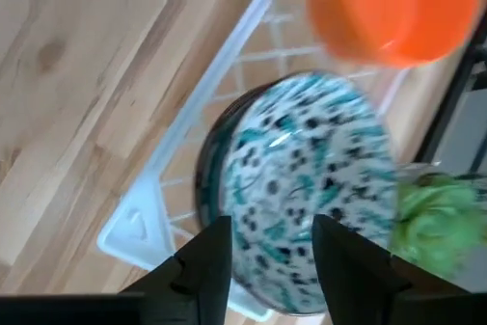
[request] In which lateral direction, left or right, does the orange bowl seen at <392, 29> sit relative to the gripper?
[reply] Right
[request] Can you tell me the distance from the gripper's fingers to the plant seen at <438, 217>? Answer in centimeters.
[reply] Roughly 25.0 cm
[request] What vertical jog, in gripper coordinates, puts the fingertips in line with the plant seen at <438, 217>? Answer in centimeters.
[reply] 8.4 cm down
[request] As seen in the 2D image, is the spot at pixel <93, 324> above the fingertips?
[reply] No
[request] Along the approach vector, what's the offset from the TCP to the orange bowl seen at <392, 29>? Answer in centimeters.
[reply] Roughly 15.9 cm
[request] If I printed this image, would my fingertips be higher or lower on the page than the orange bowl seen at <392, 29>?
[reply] Lower
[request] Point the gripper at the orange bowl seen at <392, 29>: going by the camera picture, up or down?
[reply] Up
